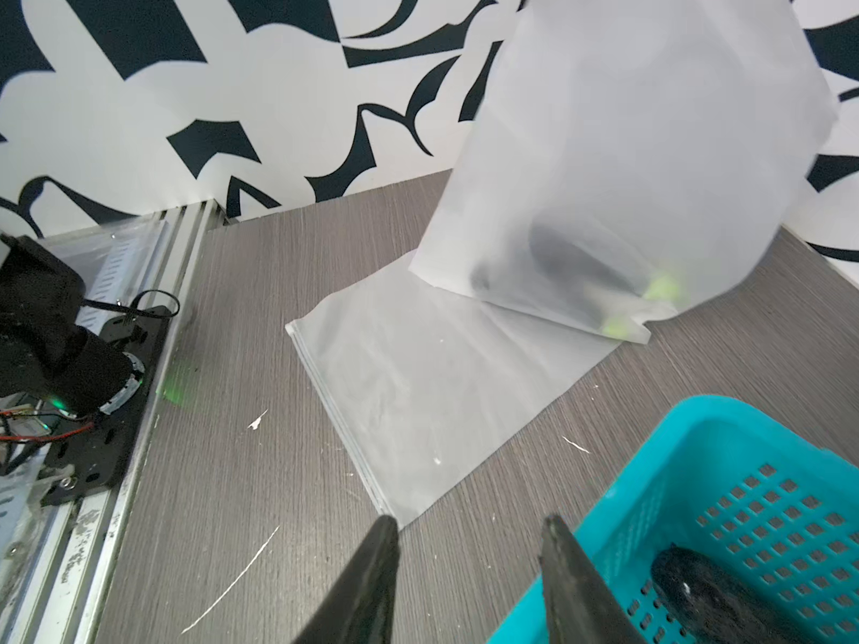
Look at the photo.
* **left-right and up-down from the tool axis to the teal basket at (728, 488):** 148 millimetres right / 89 millimetres down
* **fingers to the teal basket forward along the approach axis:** 90 millimetres
